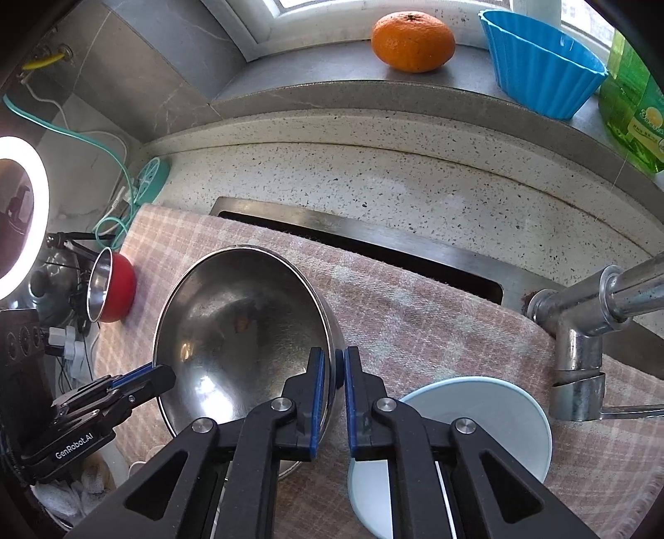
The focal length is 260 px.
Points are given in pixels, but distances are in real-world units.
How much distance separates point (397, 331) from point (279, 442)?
0.412ft

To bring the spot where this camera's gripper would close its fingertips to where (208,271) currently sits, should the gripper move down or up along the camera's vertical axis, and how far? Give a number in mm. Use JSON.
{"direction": "up", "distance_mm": 48}

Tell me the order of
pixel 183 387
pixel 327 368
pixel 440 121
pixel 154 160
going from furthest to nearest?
pixel 154 160, pixel 440 121, pixel 183 387, pixel 327 368

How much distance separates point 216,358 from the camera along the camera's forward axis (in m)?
0.167

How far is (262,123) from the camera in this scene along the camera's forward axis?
0.266 m

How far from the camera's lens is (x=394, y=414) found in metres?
0.073

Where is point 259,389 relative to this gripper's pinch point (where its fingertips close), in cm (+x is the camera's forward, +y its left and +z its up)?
(2.4, 5.0, -3.0)

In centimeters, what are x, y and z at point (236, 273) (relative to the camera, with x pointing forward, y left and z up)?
(16.2, 6.5, 1.0)

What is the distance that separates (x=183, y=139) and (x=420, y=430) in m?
0.524

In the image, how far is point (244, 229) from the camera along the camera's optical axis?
0.793 feet

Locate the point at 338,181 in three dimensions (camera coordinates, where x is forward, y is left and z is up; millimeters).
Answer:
(257, -5, 114)

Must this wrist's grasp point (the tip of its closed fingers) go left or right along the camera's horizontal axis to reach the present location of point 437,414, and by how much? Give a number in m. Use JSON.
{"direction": "right", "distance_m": 0.051}

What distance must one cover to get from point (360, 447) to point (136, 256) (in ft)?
1.352

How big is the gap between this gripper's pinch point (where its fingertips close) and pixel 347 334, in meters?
0.056

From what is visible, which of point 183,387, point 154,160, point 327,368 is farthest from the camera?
point 154,160

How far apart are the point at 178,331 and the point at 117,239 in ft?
1.357

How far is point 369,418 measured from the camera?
76mm

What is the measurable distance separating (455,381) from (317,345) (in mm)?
78

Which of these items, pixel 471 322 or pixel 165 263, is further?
pixel 165 263

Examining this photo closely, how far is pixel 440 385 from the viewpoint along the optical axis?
104 mm

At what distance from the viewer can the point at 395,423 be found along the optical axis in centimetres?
6.8

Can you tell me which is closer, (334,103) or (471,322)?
(471,322)

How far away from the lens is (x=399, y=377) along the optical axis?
0.165 m

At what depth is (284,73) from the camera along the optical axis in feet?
0.725

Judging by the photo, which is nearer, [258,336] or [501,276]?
[258,336]

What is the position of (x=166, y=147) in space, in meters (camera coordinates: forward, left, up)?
(0.400, 0.359, 0.301)

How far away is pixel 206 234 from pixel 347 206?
0.529 ft
